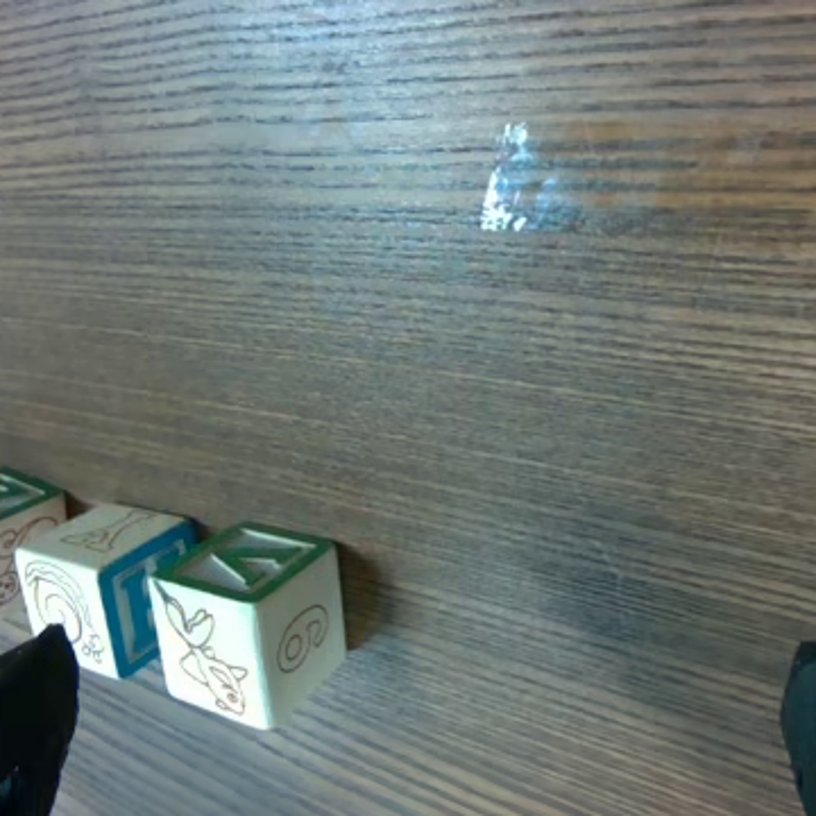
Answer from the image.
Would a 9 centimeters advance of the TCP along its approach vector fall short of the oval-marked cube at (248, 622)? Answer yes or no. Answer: No.
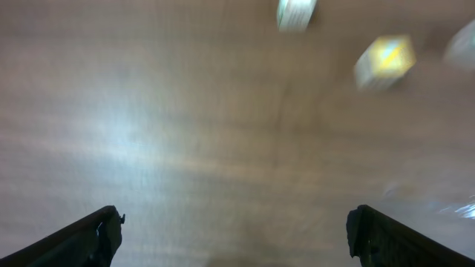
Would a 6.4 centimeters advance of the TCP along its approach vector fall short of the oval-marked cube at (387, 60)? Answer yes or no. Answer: Yes.
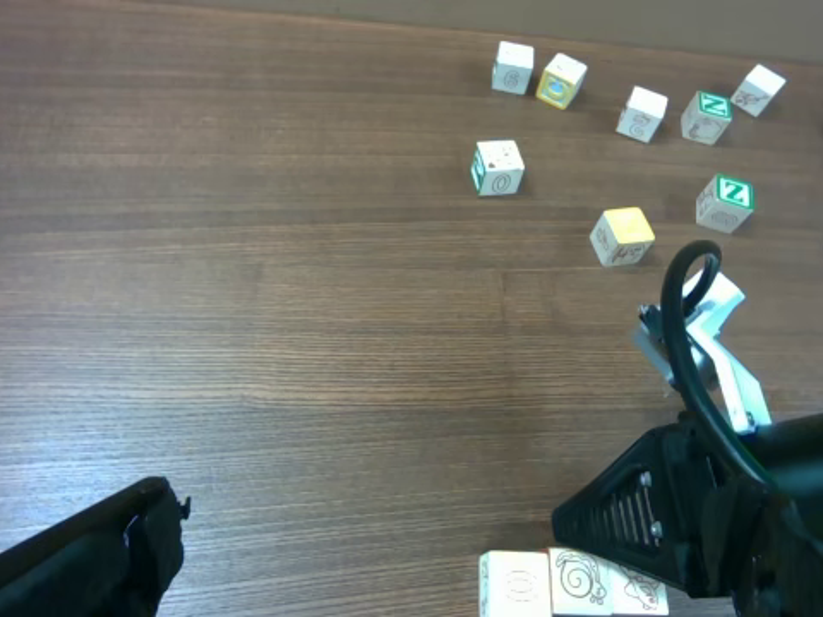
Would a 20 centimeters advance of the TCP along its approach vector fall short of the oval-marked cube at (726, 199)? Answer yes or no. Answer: Yes.
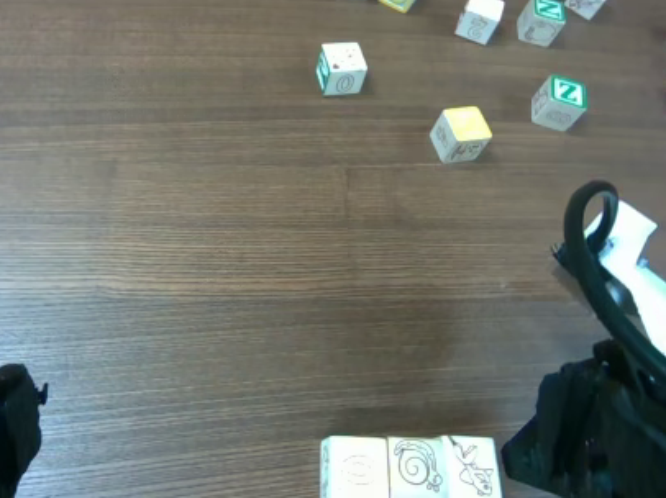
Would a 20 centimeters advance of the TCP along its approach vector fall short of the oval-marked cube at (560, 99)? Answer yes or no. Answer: Yes.
